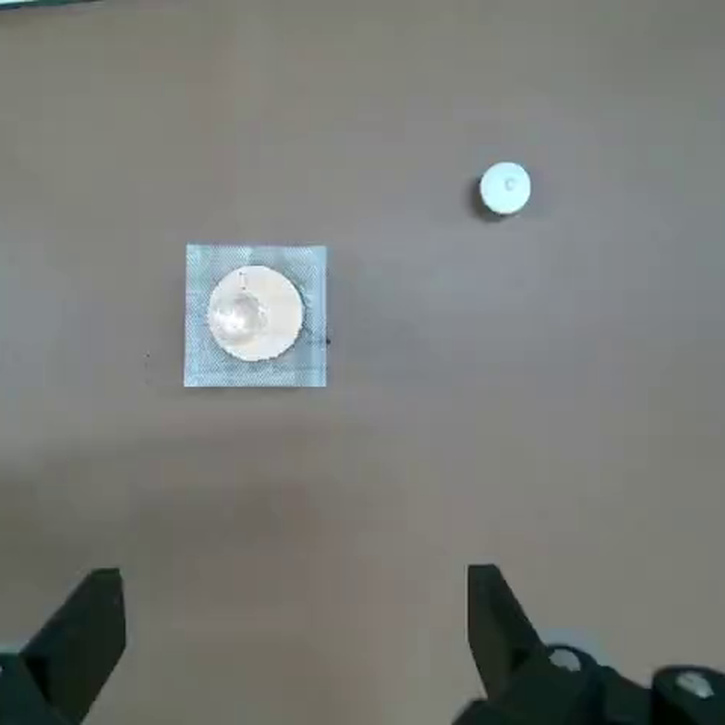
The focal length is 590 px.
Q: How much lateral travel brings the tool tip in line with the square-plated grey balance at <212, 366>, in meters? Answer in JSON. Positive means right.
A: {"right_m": -0.100}
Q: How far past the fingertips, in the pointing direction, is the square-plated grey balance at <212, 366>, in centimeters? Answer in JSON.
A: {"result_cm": 36.8}
